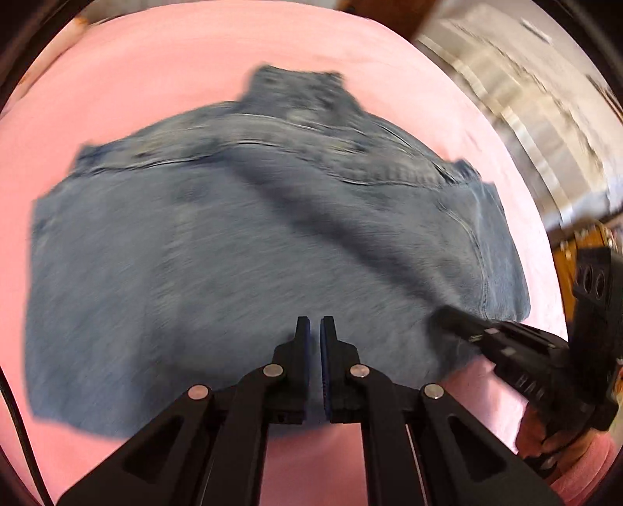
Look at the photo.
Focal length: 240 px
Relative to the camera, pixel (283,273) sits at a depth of 15cm.
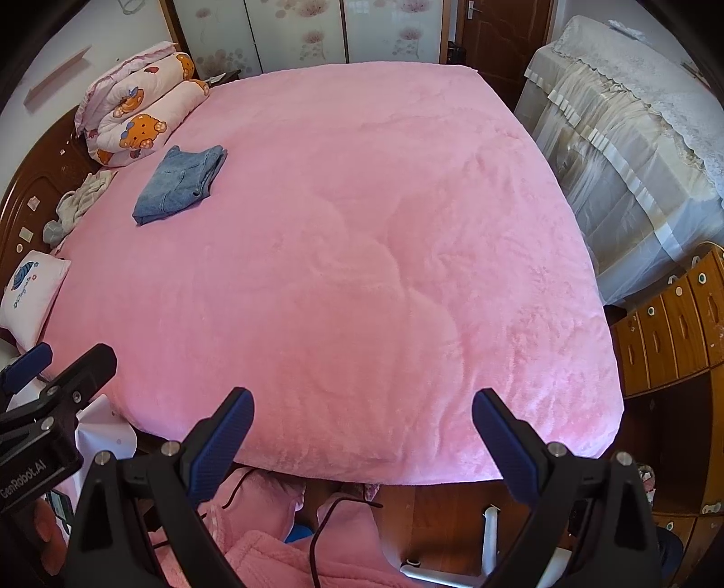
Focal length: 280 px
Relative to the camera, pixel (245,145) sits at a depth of 69cm.
